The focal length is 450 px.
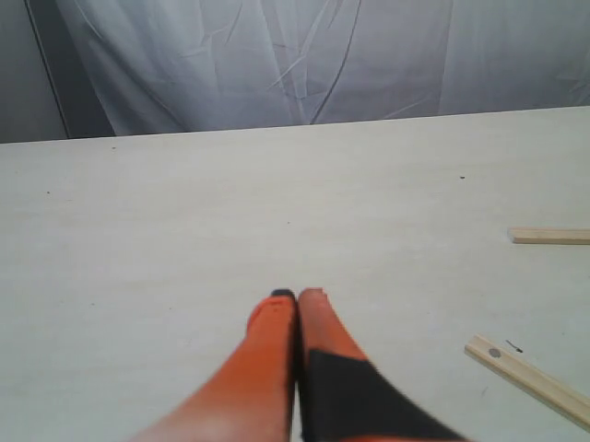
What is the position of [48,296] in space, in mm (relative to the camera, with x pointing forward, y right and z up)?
(384, -205, -80)

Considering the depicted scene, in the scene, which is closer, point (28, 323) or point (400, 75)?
point (28, 323)

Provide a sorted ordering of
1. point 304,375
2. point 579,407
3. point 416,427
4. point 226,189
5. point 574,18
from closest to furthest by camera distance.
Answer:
point 416,427, point 304,375, point 579,407, point 226,189, point 574,18

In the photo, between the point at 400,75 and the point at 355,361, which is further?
the point at 400,75

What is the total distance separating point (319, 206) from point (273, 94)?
1.185ft

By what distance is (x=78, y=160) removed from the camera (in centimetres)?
60.0

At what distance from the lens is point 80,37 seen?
799 mm

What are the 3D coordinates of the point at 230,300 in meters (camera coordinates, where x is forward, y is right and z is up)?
(0.376, -0.052, -0.083)

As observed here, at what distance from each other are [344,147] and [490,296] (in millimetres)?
309

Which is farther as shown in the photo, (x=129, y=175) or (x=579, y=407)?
(x=129, y=175)

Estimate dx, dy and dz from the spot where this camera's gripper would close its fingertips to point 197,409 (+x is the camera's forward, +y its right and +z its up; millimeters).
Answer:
(-54, -15, 2)

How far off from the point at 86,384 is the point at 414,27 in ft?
2.268

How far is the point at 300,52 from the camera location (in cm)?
75.9

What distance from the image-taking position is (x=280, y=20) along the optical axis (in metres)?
0.727

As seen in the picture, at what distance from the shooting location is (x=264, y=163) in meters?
0.591

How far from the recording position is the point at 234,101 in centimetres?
80.4

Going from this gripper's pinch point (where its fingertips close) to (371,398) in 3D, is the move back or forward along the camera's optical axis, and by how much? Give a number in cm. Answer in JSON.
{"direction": "back", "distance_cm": 4.9}

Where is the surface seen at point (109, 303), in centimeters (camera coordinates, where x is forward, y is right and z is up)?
(37.6, -15.1, -8.5)

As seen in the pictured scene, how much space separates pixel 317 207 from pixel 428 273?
0.145m

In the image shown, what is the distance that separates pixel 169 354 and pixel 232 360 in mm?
274

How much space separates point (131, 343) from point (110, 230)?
0.161 m

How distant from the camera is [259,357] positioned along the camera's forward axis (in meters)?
0.082

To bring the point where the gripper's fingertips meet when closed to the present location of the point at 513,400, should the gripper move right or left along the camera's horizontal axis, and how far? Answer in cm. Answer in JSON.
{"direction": "right", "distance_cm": 14.1}

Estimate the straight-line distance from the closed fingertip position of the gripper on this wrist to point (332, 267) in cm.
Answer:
29.4

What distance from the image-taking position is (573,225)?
0.465m

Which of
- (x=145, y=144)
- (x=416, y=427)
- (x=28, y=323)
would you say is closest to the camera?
(x=416, y=427)

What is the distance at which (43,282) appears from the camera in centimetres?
39.9
